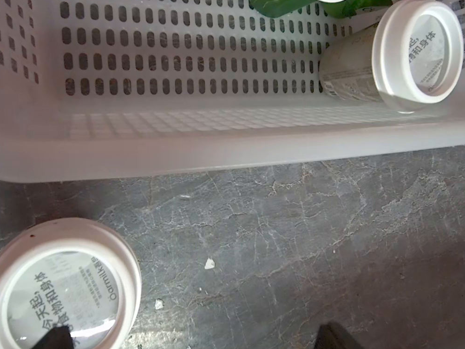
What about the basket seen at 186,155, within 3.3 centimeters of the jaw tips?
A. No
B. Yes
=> A.
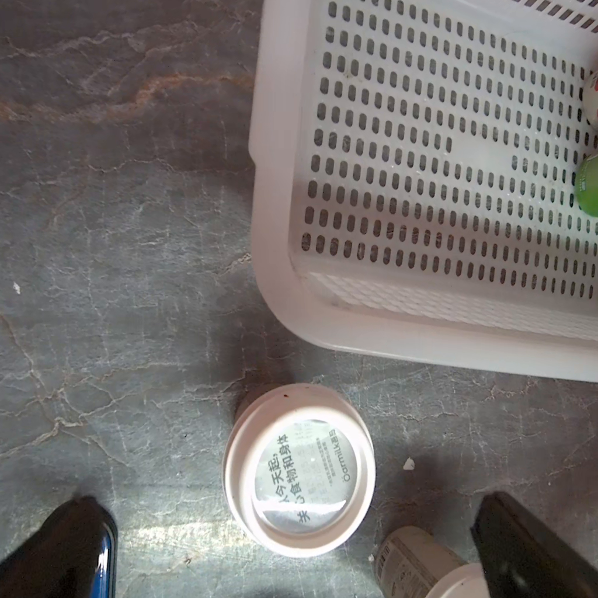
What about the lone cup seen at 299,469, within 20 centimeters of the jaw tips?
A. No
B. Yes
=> B.
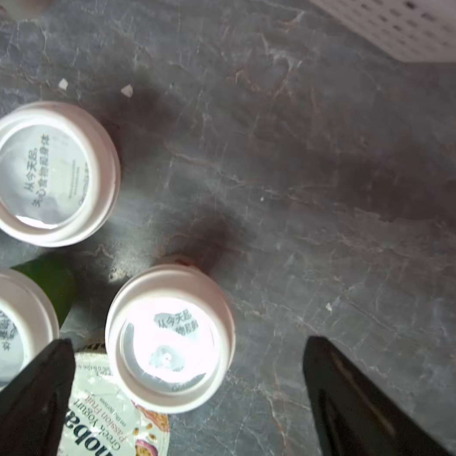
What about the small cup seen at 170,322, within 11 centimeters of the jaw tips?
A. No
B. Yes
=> B.
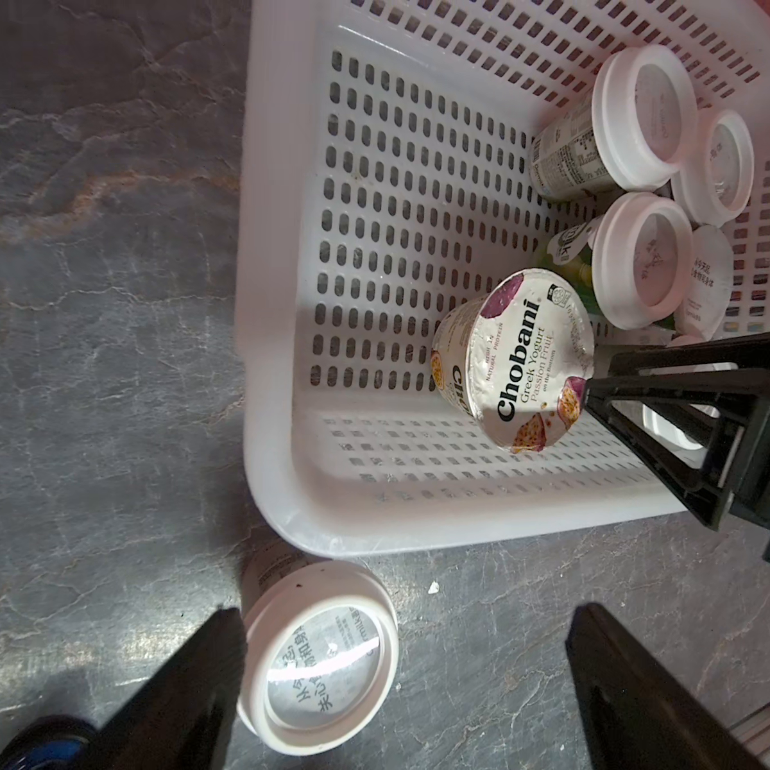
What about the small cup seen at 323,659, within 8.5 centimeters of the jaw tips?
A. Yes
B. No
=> B.
